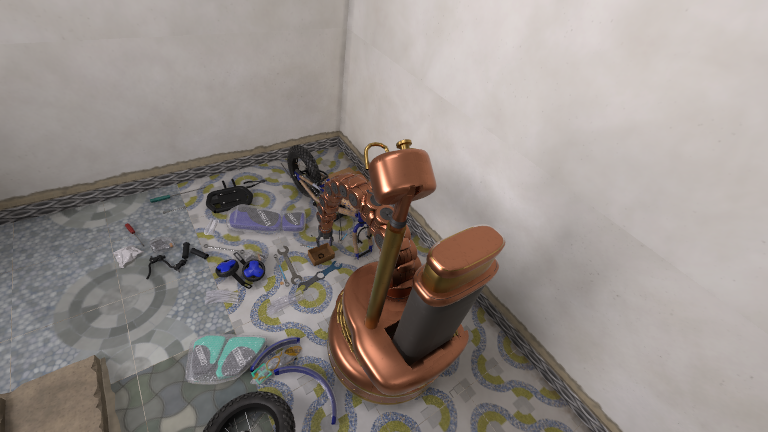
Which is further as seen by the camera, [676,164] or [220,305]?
[220,305]

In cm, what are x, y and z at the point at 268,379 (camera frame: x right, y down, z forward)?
(-50.9, 72.0, 152.3)

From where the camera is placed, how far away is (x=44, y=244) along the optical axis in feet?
5.955

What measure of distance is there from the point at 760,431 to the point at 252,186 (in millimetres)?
2563

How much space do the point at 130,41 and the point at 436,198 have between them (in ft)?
5.663

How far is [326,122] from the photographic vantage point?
8.636 feet

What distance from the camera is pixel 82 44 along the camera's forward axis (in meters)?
1.572

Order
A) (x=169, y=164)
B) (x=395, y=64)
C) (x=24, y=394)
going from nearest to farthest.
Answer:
(x=24, y=394)
(x=395, y=64)
(x=169, y=164)

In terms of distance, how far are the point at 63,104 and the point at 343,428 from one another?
6.562ft

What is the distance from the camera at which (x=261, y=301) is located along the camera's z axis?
5.830ft

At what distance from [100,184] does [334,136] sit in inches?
60.31

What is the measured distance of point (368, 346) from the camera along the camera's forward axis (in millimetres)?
1206

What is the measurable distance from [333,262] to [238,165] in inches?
41.37

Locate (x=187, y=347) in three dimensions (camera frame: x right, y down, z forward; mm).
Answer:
(-889, 595, 1565)

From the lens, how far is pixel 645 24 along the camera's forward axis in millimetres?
984

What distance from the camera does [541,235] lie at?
148.9 cm

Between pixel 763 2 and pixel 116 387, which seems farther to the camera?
pixel 116 387

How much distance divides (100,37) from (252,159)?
103.7 cm

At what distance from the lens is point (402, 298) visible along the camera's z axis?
53.31 inches

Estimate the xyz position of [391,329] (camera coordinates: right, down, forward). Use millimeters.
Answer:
(28, 428, 1305)

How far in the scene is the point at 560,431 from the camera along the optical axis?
1557 millimetres

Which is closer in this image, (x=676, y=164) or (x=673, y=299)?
(x=676, y=164)

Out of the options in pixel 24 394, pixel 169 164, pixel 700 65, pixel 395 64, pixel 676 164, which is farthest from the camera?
pixel 169 164
